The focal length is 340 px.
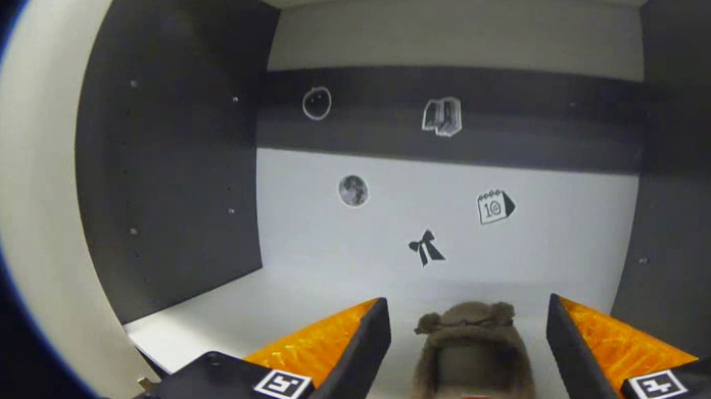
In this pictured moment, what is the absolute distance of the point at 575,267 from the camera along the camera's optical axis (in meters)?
0.291

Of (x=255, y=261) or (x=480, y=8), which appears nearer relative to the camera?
(x=480, y=8)

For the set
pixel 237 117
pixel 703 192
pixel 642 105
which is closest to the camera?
pixel 703 192

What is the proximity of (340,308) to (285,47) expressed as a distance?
1.289 feet

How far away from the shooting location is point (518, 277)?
32.1 cm

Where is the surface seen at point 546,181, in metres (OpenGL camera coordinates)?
(0.193, 0.019, -0.291)

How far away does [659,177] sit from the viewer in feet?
0.661

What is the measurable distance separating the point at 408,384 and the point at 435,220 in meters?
0.199

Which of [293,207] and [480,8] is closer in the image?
[480,8]

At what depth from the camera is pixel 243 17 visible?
1.159 feet

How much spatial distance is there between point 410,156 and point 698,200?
0.286 metres

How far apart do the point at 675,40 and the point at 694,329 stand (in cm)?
28.1

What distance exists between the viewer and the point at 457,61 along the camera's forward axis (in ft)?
1.014

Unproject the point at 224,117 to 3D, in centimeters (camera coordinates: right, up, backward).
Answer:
(-17.5, 10.7, -38.4)

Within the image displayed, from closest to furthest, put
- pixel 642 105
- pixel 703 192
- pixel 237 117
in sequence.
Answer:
1. pixel 703 192
2. pixel 642 105
3. pixel 237 117

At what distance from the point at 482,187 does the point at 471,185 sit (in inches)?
0.48

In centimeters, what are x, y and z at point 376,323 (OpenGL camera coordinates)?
(0.6, -6.5, -14.3)

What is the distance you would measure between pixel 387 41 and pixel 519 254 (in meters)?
0.316

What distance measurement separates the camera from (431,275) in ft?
1.197

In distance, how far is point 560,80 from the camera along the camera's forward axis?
0.865ft

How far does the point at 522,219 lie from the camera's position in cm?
30.9

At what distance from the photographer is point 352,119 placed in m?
0.373

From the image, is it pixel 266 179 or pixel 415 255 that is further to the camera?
pixel 266 179
